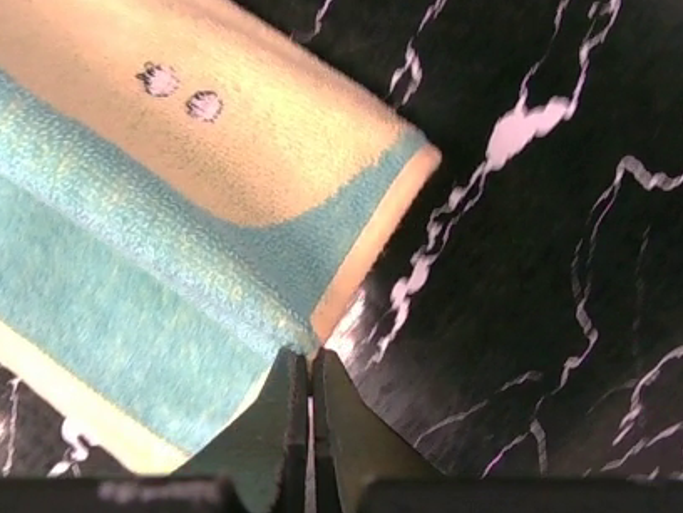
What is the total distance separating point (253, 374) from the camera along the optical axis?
8.25 inches

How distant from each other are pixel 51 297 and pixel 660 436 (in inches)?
8.02

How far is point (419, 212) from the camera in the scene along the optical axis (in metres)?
0.21

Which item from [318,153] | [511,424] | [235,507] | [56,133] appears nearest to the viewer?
[235,507]

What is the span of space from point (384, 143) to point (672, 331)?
0.10 metres

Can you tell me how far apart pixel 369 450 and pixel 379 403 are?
13.2 cm

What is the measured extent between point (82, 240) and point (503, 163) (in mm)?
137

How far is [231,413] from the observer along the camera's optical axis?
0.21 metres

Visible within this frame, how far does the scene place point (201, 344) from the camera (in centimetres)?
21.1

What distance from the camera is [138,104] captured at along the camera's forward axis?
19.1cm

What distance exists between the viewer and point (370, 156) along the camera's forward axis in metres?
0.19

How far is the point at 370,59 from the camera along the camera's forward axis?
20.3 centimetres

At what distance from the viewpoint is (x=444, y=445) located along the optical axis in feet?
0.71

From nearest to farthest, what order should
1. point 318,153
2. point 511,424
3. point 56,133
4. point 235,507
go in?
point 235,507, point 56,133, point 318,153, point 511,424

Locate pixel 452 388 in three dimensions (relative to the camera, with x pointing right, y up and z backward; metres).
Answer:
(0.036, -0.043, -0.212)

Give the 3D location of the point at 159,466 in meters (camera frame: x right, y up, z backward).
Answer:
(-0.063, -0.073, -0.223)

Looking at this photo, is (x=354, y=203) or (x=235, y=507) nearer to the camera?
(x=235, y=507)

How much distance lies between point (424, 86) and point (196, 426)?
13.3cm

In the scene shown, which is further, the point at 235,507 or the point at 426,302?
the point at 426,302

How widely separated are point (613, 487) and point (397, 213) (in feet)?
0.51

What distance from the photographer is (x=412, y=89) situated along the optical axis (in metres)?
0.20

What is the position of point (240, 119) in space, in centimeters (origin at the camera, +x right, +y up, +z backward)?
(-3.0, 4.0, -19.1)
